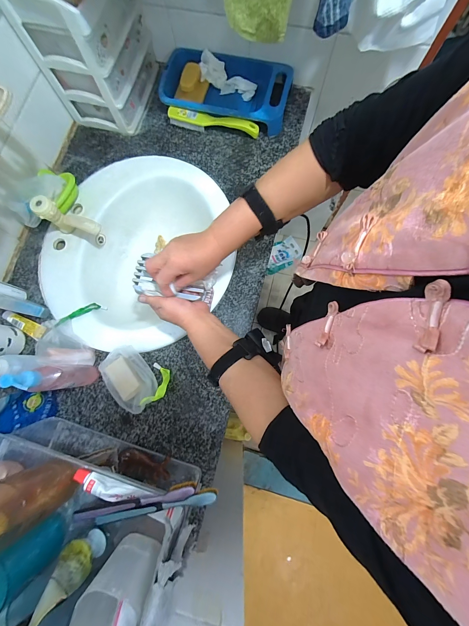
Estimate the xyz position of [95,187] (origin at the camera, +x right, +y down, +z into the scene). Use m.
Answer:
(-0.353, -0.318, 0.639)

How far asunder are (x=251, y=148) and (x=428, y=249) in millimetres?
632

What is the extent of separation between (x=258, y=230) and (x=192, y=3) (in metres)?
0.642

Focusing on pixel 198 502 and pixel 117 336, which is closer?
pixel 198 502

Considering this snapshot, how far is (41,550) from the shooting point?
1.088 ft

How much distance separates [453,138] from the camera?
158 mm

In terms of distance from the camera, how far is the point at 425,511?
0.403 ft

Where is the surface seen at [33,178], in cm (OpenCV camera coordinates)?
(-46.4, -31.0, 58.1)

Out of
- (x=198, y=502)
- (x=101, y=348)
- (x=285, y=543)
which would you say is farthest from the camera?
(x=285, y=543)

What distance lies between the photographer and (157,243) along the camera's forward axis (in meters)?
0.703

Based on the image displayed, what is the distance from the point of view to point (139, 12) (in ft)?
1.963

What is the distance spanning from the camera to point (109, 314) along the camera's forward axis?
0.589 metres

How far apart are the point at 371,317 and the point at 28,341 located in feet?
2.219

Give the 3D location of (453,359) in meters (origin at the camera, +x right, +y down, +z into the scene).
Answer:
(0.112, 0.024, 0.128)

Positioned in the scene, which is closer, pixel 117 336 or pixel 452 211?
pixel 452 211

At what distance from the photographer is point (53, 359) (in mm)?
480

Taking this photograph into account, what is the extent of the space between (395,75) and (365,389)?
2.802ft

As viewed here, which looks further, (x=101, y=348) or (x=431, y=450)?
(x=101, y=348)

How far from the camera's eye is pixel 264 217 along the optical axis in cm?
35.5

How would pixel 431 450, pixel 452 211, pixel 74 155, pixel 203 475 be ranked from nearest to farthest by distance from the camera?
1. pixel 431 450
2. pixel 452 211
3. pixel 203 475
4. pixel 74 155

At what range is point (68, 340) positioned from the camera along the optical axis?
540 millimetres

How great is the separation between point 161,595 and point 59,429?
1.262ft

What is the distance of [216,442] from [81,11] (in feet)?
2.757
